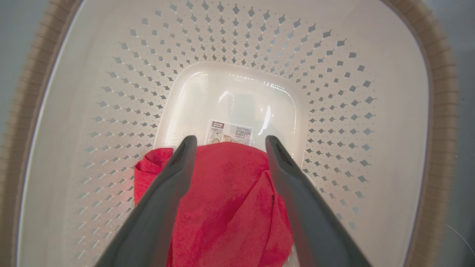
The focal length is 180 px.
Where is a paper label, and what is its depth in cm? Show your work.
Pixel: (229, 134)
Endpoints: (209, 131), (250, 140)
Size in pixels = √((250 − 209)² + (140 − 131)²) = 42 px
Physical size ≈ 5.7 cm
Depth = focal length × physical size ÷ size in pixels = 180 × 5.7 ÷ 42 = 24.4 cm
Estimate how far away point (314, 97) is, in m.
0.205
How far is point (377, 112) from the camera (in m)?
0.134
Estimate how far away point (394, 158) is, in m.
0.117
